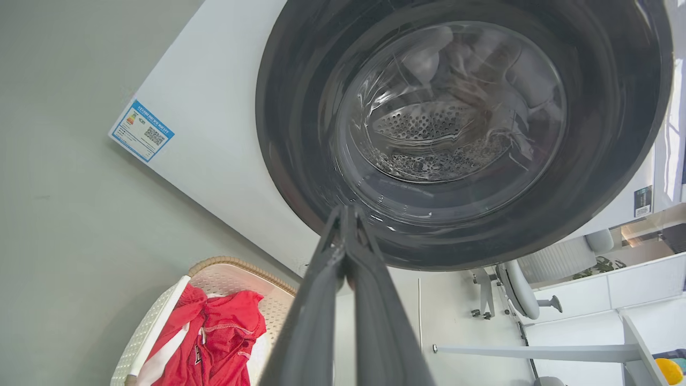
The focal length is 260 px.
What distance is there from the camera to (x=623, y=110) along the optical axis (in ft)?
0.892

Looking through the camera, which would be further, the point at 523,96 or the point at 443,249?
the point at 443,249

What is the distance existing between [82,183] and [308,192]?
34.1 cm

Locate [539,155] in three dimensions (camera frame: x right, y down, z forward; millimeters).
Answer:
(278, -70, 363)

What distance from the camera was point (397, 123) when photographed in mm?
391

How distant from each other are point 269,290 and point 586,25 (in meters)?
0.558

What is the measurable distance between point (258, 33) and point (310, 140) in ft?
0.461

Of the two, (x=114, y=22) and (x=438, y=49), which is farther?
(x=114, y=22)

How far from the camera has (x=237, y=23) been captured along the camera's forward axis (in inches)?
11.68

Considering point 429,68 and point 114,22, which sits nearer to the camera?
point 429,68

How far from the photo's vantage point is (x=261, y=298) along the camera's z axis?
0.495 metres

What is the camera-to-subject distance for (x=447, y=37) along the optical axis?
0.969ft

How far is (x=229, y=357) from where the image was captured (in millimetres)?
421

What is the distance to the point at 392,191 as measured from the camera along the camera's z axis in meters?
0.451

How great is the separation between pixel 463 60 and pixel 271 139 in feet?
0.887

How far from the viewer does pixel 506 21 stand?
0.271 metres

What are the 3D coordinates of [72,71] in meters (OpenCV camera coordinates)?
(-0.440, -0.217, 0.398)
